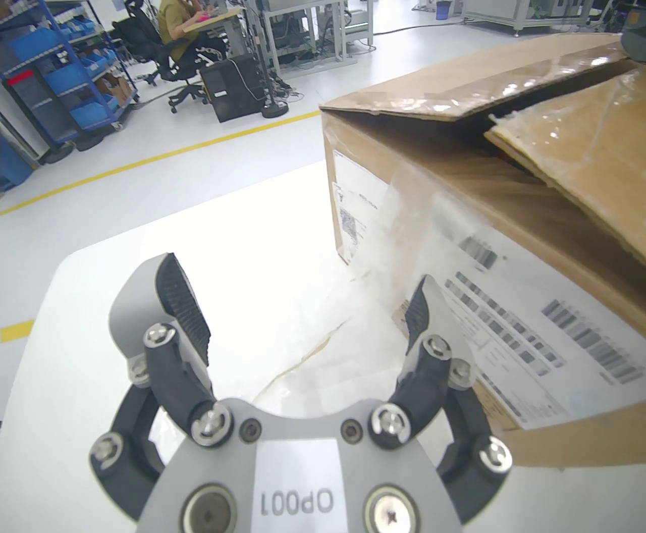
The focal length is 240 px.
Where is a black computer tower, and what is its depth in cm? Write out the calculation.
Location: (234, 86)
Opposite edges: (208, 95), (262, 80)
Size in pixels = √((262 - 208)² + (95 - 80)²) = 56 px
Actual size ≈ 51.5 cm
Depth = focal length · actual size / size in pixels = 240 · 51.5 / 56 = 220.7 cm
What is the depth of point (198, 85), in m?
2.77
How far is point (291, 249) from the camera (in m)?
0.32
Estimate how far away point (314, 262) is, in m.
0.30
